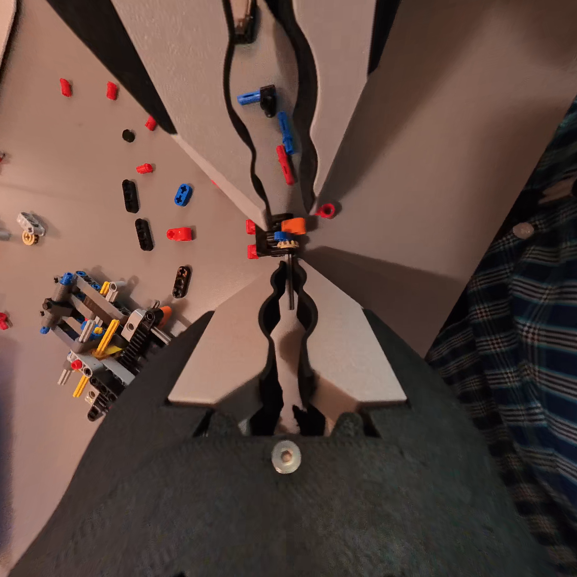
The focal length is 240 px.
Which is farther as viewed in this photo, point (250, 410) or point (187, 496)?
point (250, 410)

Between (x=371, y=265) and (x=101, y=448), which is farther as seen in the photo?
(x=371, y=265)

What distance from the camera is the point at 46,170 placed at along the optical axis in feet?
0.633

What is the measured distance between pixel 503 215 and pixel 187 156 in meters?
0.192

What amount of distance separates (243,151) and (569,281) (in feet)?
0.481

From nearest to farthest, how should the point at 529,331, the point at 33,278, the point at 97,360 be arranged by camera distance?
the point at 529,331 → the point at 97,360 → the point at 33,278

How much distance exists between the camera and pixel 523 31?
4.72 inches

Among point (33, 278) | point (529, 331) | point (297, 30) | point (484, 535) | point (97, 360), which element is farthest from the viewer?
point (33, 278)

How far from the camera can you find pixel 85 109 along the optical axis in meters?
0.181

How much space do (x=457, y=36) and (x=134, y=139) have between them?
205mm

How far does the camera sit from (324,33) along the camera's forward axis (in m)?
0.070

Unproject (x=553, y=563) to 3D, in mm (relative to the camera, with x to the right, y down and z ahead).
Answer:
(187, 194, 171)

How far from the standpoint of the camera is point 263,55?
0.490 feet

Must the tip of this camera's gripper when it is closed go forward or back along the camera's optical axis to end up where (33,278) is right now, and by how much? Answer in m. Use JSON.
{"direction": "forward", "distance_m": 0.051}

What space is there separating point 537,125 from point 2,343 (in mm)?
412

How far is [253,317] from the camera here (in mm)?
91

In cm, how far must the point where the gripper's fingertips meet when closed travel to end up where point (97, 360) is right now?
14.1

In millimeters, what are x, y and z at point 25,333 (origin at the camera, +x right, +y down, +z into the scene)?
(-227, 39, 209)

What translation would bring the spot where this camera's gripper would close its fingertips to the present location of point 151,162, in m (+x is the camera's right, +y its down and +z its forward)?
(-0.097, -0.074, 0.020)

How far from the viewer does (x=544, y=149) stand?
0.121m

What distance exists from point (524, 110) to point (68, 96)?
0.296 metres

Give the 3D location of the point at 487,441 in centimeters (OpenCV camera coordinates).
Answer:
(15.9, 12.2, 19.3)

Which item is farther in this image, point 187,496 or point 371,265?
point 371,265

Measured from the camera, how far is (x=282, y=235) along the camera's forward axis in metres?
0.136

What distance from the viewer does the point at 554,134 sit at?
0.122 m

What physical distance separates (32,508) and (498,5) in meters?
0.490

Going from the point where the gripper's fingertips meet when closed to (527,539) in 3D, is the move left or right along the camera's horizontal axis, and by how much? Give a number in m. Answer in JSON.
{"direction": "right", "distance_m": 0.042}
